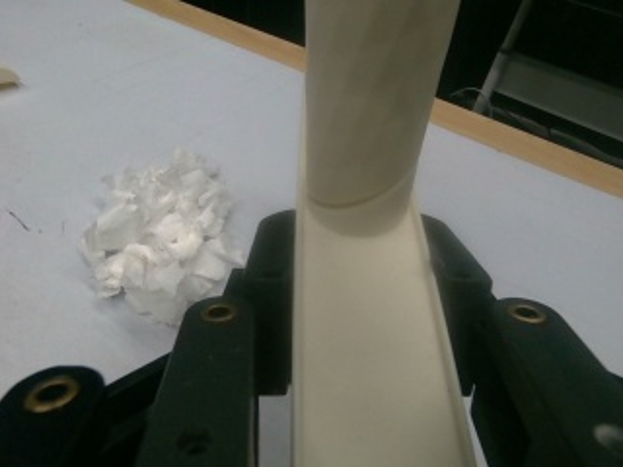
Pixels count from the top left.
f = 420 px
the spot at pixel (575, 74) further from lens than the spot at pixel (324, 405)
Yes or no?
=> Yes
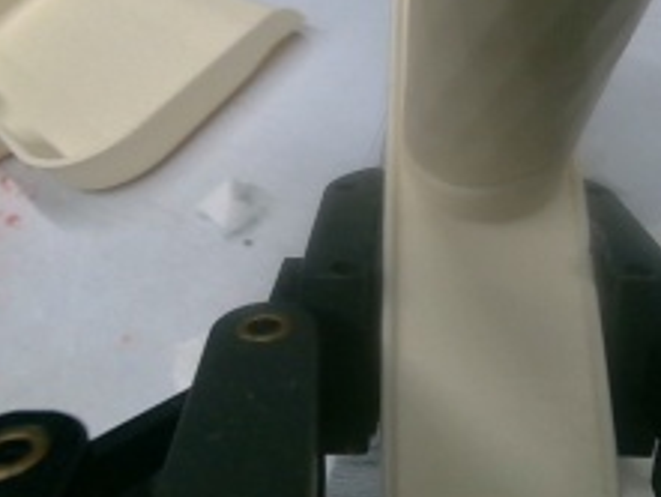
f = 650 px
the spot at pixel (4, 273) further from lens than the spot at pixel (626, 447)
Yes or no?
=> Yes
